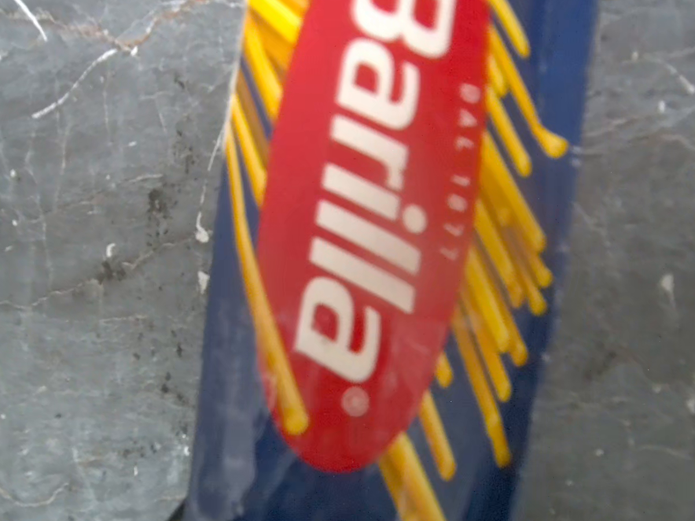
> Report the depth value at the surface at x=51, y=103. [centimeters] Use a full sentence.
The z-distance from the camera to the surface at x=51, y=103 is 11.8 cm.
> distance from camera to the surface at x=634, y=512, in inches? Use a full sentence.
From the viewpoint of this photo, the surface at x=634, y=512 is 3.6 in away.
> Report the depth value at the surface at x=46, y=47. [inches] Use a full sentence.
Seen from the camera, the surface at x=46, y=47 lies at a depth of 4.8 in.
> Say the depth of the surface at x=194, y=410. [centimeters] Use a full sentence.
The camera sees the surface at x=194, y=410 at a depth of 10.2 cm.
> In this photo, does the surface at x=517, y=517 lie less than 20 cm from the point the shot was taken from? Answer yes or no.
yes
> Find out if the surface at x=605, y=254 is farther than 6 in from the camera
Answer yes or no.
no
